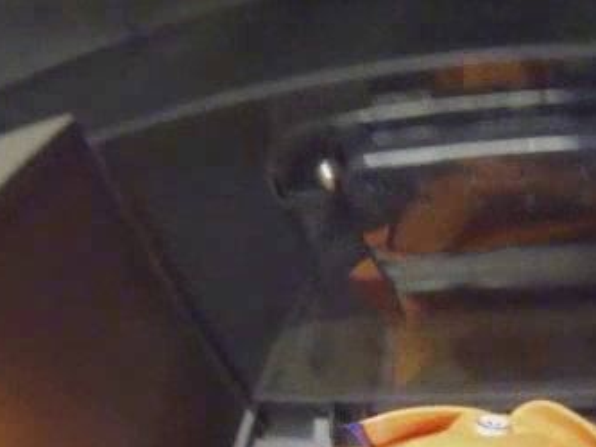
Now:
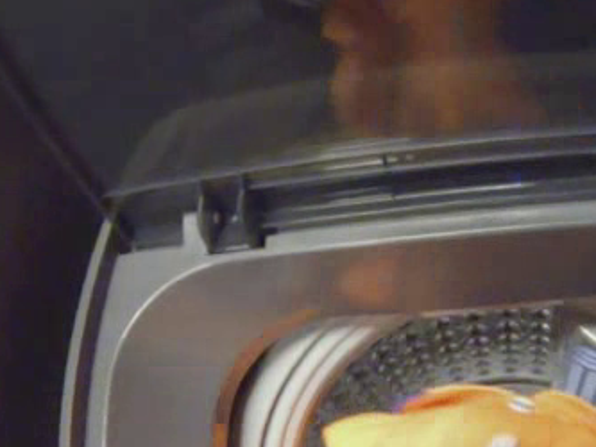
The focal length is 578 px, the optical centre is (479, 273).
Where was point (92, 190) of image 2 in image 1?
[235, 386]
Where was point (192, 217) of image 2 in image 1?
[322, 421]
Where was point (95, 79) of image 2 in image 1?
[254, 318]
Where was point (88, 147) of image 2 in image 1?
[239, 359]
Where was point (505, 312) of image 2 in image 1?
out of view
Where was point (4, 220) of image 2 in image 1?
[157, 400]
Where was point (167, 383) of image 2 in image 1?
out of view
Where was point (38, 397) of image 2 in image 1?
out of view
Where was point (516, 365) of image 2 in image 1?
out of view
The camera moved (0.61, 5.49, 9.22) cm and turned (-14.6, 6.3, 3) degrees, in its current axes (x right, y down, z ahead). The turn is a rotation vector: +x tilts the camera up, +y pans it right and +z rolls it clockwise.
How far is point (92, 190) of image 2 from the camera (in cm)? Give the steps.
Match in image 1: (235, 386)
Lens distortion: too large to triangulate
Estimated depth ≈ 24.6 cm
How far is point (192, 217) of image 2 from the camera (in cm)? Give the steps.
Match in image 1: (322, 421)
Lens distortion: too large to triangulate
Estimated depth ≈ 25.4 cm
